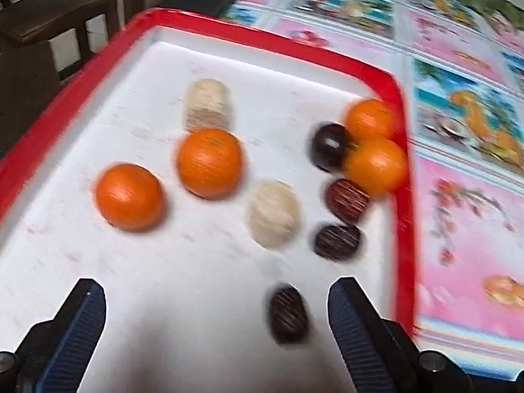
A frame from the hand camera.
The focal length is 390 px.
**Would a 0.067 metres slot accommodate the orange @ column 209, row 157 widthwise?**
yep

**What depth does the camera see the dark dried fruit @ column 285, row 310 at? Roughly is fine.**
Looks like 16 centimetres.

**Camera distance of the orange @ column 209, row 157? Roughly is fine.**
Its depth is about 19 centimetres.

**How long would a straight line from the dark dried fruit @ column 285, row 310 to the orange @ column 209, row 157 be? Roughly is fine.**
About 8 centimetres apart.

